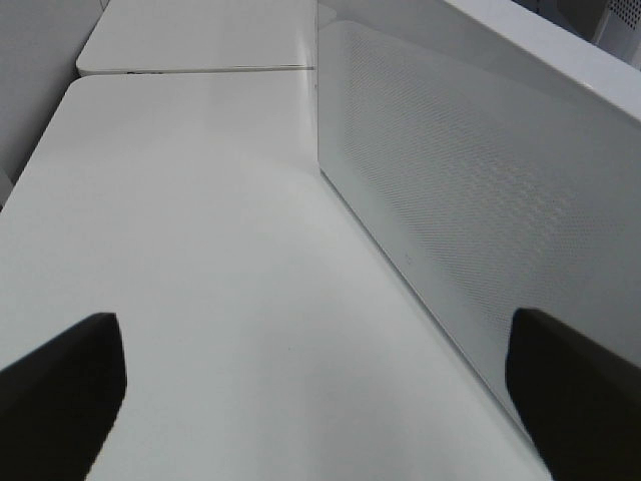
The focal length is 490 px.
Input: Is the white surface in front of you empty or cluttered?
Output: Empty
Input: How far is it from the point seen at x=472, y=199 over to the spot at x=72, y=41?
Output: about 59.7 centimetres
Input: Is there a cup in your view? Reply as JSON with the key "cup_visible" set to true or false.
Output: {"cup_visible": false}
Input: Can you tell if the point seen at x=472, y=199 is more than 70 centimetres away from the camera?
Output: no
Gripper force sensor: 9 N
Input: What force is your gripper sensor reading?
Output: 9 N
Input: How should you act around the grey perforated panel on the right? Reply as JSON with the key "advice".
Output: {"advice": "Move slowly alongside it and avoid bumping or pushing against it."}
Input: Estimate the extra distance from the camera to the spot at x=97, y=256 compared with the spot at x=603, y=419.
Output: about 33.1 centimetres
